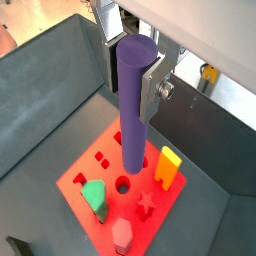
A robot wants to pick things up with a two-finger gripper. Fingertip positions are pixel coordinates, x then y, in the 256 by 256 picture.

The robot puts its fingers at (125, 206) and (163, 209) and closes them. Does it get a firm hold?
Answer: Yes

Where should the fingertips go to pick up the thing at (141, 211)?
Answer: [[132, 201], [157, 215]]

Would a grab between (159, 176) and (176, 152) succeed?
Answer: Yes

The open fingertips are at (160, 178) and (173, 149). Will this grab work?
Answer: Yes

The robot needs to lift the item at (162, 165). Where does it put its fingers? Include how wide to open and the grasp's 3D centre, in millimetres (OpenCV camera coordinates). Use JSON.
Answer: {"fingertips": [[164, 145], [173, 185]], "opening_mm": 70, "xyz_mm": [90, 57, 324]}

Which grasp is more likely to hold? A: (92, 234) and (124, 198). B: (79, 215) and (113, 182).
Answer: B

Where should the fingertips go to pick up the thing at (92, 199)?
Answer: [[81, 209], [111, 188]]

